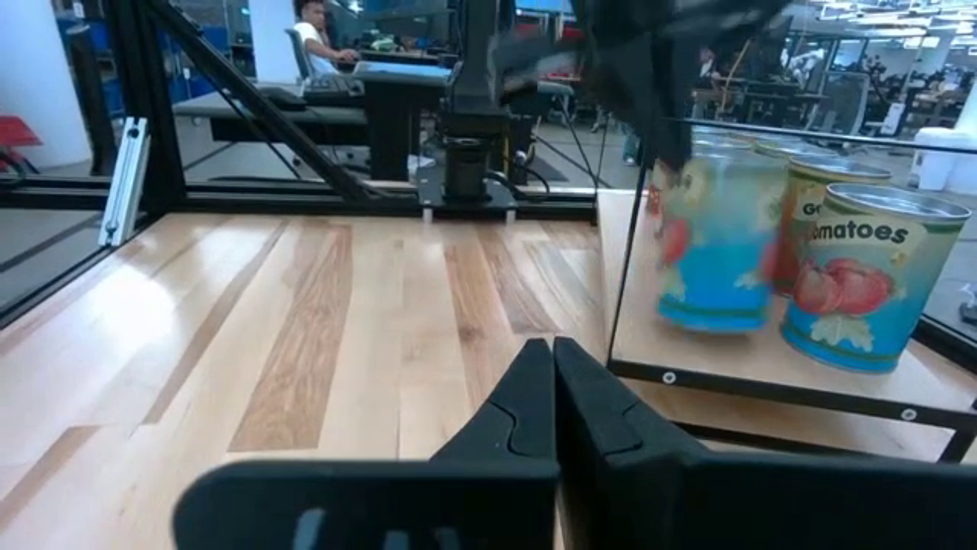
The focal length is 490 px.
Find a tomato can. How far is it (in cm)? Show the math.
Pixel: (887, 228)
Endpoints: (832, 364), (903, 190)
Size in the image = √((903 - 832)² + (364 - 190)²) = 188 px
True size ≈ 10.8 cm
Distance from the camera = focal length × true size / size in the image = 490 × 10.8 / 188 = 28.1 cm
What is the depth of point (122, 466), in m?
0.249
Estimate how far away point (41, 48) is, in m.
2.863
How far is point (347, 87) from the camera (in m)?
1.072
